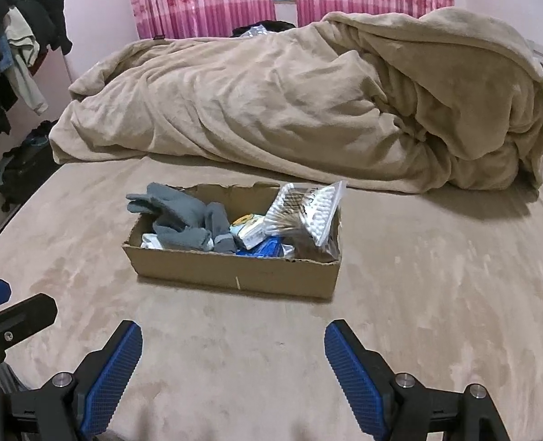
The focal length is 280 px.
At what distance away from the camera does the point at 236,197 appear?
1.254 feet

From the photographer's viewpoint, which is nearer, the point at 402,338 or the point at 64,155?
the point at 402,338

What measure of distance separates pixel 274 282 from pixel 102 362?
0.238m

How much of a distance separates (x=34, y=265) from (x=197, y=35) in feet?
8.782

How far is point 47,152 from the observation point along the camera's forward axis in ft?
3.621

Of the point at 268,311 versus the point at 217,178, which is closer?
the point at 268,311

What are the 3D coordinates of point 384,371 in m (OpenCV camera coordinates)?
(0.041, 0.050, 0.081)

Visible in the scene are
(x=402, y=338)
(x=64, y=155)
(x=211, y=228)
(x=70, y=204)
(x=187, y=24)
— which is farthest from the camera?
(x=187, y=24)

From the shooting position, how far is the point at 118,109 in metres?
0.527

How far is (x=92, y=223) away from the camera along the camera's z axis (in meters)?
0.422

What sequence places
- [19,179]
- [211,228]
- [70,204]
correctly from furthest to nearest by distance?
[19,179]
[70,204]
[211,228]

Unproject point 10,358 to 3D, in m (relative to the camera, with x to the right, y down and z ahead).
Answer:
(-0.372, 0.194, 0.233)

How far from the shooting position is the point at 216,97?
48.2 cm

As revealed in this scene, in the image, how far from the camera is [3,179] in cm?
98.5

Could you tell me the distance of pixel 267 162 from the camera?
0.487 m

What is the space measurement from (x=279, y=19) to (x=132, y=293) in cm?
270.6

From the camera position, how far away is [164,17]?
2078 mm

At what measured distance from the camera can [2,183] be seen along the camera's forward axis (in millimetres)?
991

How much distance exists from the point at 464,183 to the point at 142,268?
2.014ft

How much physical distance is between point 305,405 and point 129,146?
2.013ft

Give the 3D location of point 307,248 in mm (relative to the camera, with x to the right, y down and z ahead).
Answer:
(40, 30, 308)

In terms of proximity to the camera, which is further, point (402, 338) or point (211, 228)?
point (211, 228)

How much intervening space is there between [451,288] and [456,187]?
0.283 meters
